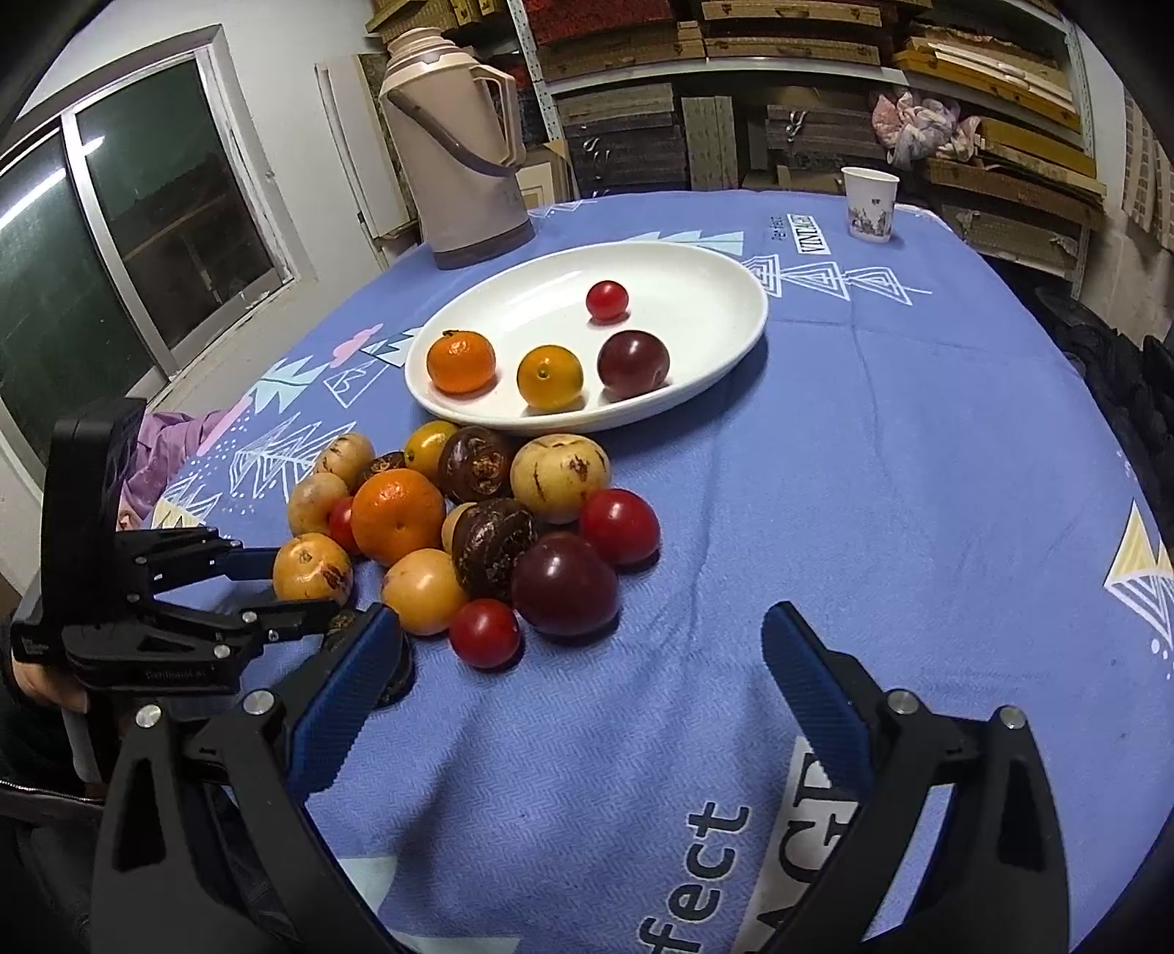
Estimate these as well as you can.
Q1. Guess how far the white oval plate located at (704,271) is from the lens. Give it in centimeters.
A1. About 32.5 cm.

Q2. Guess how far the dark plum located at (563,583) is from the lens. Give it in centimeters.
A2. About 15.1 cm.

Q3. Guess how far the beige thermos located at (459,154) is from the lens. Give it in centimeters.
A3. About 44.0 cm.

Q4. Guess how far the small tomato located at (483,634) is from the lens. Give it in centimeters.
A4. About 15.7 cm.

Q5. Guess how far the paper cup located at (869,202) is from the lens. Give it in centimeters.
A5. About 35.4 cm.

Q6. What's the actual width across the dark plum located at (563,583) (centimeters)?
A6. About 4.0 cm.

